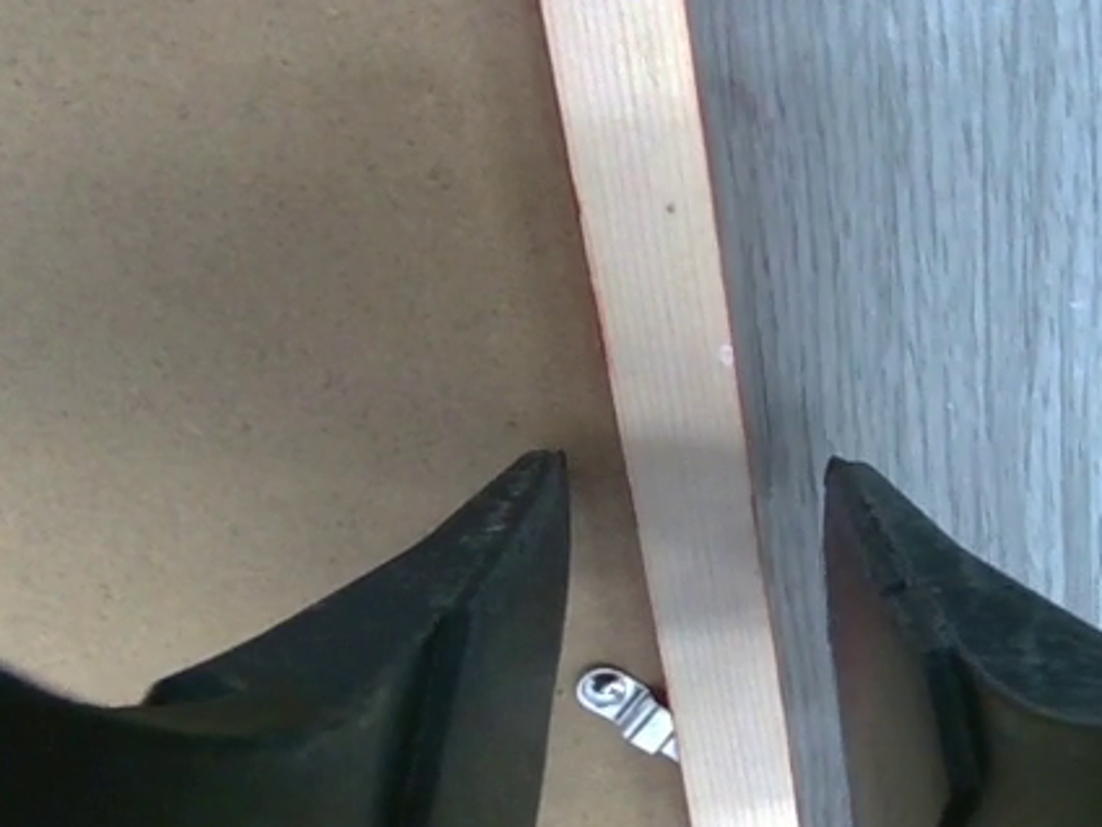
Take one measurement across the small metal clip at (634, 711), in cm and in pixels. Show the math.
Real size: about 1.7 cm
Edges: (586, 674), (675, 742)
Size in pixels = sqrt((675 - 586)^2 + (742 - 674)^2) = 112 px
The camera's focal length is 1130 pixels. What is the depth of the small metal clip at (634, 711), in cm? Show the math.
Depth = focal length * real size / size in pixels = 1130 * 1.7 / 112 = 17.2 cm
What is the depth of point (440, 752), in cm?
7.6
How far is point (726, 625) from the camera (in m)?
0.154
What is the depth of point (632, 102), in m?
0.132
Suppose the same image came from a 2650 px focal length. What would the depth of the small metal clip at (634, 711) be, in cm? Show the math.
Depth = focal length * real size / size in pixels = 2650 * 1.7 / 112 = 40.2 cm
